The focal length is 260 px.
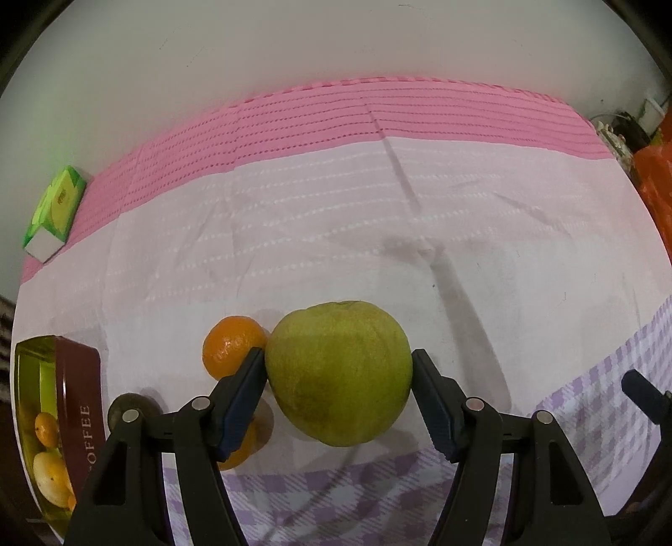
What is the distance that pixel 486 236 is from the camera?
0.544ft

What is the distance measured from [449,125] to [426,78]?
12.1 cm

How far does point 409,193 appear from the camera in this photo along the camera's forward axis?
0.184m

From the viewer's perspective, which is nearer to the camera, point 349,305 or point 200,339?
point 349,305

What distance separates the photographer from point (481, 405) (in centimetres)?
7.1

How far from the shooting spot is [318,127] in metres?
0.227

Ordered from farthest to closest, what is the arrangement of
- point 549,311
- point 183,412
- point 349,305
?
1. point 549,311
2. point 349,305
3. point 183,412

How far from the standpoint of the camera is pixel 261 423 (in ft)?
0.425

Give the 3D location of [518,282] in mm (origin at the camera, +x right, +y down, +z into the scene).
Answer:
(129, -2, 151)

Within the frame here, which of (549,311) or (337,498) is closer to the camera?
(337,498)

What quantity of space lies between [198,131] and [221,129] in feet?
0.127

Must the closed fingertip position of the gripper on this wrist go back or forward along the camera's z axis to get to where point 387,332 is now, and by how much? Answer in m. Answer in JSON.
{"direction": "back", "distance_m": 0.032}

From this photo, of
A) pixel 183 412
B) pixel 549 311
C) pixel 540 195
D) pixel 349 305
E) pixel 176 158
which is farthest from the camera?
pixel 176 158

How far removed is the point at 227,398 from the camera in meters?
0.077

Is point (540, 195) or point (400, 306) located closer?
point (400, 306)

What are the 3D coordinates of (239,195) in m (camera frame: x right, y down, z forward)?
(-0.081, -0.075, 0.196)

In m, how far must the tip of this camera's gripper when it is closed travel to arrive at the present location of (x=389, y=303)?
0.046

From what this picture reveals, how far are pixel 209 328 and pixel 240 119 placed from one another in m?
0.244

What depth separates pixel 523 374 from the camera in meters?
0.124

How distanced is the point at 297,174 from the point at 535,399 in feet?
0.802

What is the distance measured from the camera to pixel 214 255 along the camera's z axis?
17.5 cm

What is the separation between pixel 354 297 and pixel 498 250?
4.40 inches

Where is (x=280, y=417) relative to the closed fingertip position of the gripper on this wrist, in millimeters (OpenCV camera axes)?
(-32, 40, 1)

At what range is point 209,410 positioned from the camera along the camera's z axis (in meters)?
0.070

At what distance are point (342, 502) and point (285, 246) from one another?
0.551 feet

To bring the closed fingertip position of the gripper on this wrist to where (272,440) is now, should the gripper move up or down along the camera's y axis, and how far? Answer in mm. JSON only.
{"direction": "down", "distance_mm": 54}

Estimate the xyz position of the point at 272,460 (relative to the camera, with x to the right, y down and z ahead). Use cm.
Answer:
(-3.7, 10.1, 12.1)
